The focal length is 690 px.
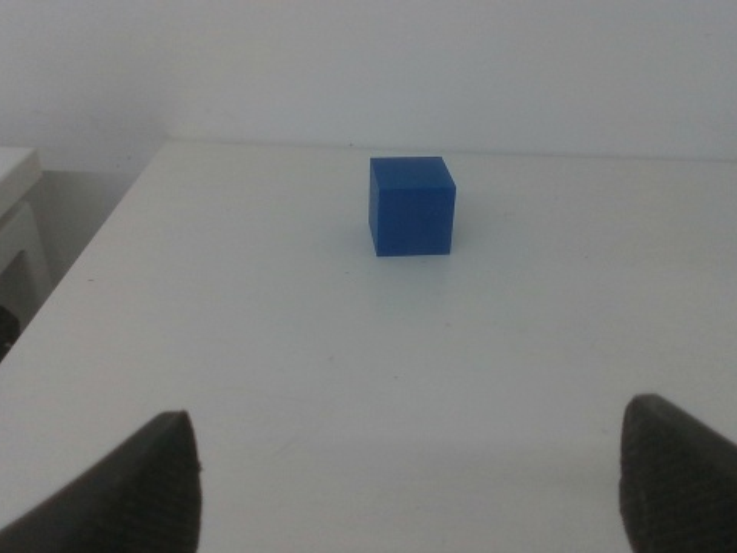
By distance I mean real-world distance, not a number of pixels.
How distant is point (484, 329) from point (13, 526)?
0.339 metres

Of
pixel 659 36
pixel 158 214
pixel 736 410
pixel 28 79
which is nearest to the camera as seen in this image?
pixel 736 410

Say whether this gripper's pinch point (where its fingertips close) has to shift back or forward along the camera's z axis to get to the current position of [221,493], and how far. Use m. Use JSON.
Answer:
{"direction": "forward", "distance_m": 0.185}

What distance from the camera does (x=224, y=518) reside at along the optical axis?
29.3 centimetres

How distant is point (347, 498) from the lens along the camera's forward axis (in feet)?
0.989

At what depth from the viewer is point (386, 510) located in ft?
0.970

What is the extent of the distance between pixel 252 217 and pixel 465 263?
0.542 feet

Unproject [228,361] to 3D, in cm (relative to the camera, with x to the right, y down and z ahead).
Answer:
(-7.6, 4.6, 38.1)

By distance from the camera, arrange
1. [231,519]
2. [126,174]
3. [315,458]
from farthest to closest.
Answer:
1. [126,174]
2. [315,458]
3. [231,519]

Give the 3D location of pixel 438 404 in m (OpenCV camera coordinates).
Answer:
(0.035, 0.065, 0.351)

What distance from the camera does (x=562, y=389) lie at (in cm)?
36.1

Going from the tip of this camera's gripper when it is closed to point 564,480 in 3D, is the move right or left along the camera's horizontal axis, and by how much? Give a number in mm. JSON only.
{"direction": "right", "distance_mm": 79}

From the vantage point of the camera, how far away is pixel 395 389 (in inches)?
14.24

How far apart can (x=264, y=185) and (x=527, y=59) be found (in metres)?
0.243

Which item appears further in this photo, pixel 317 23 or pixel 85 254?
pixel 317 23

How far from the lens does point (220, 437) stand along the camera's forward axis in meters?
0.333

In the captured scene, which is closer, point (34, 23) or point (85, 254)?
point (85, 254)

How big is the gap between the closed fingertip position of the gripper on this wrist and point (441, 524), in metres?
0.186

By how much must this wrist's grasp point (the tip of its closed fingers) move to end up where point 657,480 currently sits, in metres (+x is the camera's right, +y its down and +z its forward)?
(0.035, -0.001, -0.017)

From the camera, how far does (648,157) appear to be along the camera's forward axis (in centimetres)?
62.2

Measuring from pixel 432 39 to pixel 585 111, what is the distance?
14.8 cm

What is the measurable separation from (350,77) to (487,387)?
337 mm

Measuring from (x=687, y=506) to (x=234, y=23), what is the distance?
1.847 ft

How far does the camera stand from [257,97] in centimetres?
61.3

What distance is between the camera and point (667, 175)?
59.3 centimetres

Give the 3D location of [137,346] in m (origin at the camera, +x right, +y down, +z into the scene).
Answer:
(-0.128, 0.039, 0.393)

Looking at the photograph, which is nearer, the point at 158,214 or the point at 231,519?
the point at 231,519
